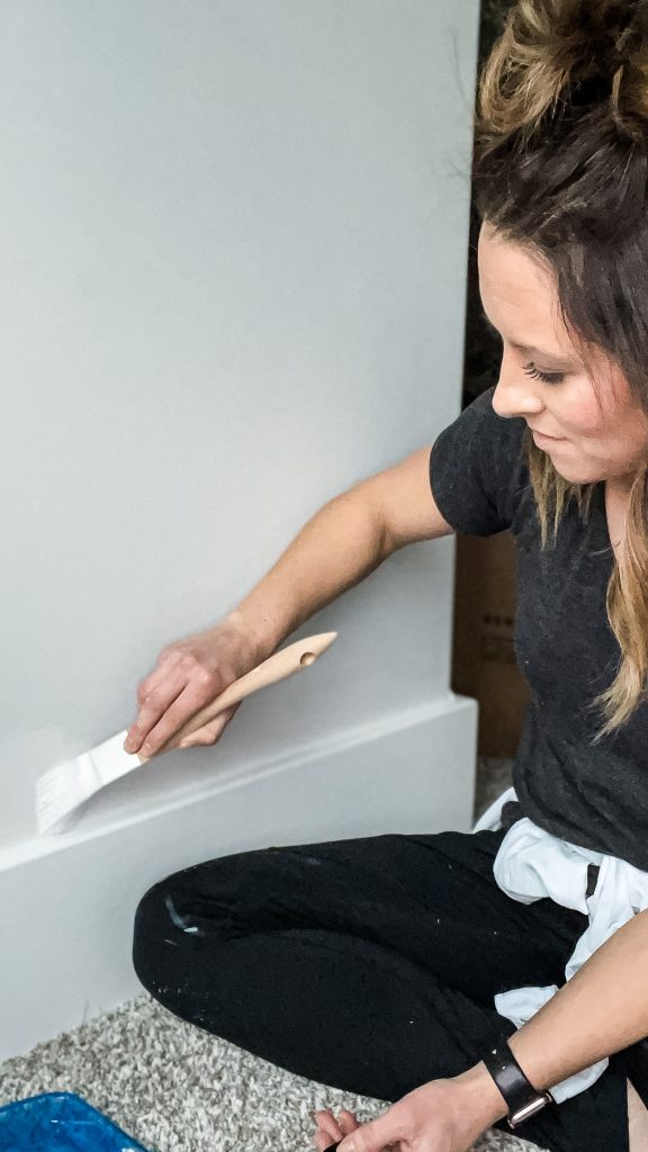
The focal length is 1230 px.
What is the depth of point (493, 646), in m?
1.74
